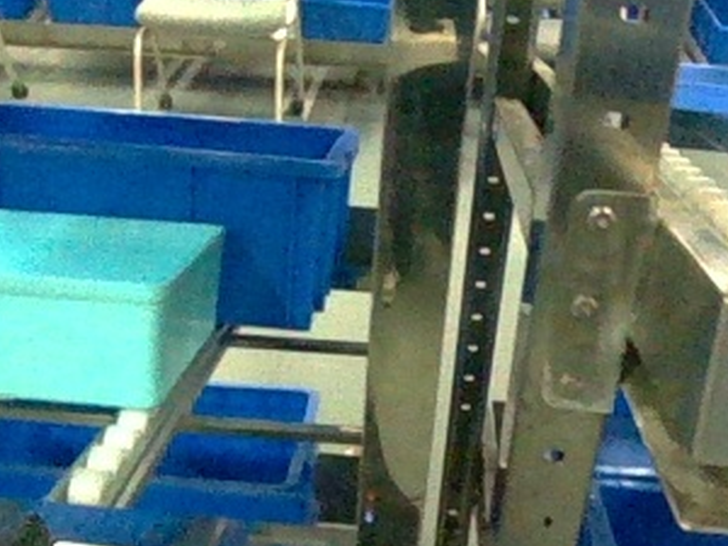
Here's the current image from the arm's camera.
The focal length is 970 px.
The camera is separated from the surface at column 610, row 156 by 47.7 cm.
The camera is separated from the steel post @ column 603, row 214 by 48.8 cm.
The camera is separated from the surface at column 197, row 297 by 83.9 cm.
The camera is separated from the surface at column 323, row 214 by 96.5 cm.
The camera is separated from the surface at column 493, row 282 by 123.6 cm.
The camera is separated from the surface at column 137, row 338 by 72.1 cm.
